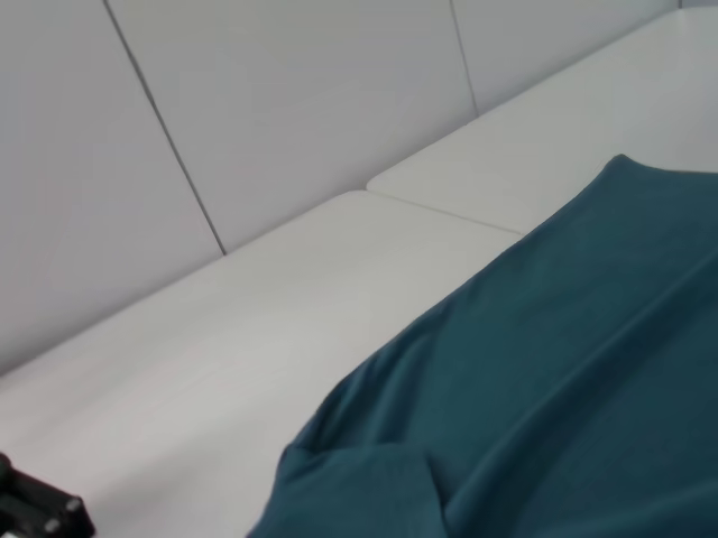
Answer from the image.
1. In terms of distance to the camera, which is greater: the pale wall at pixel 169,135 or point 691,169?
pale wall at pixel 169,135
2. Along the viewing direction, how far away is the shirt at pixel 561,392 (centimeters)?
38.3
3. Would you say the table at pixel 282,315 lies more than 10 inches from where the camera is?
Yes
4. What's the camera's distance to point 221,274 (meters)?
0.729
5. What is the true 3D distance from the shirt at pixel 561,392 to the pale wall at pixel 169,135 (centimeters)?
50.1
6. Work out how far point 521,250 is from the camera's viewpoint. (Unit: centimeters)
55.6
